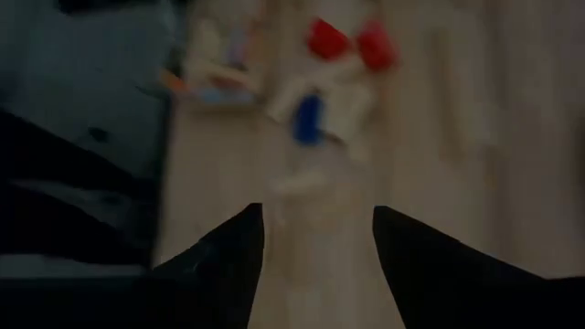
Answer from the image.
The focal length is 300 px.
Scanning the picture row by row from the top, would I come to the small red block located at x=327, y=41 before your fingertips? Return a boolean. true
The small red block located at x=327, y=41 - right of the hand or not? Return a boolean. true
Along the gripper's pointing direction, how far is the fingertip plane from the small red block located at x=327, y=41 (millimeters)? 368 mm
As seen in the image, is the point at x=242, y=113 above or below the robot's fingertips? above
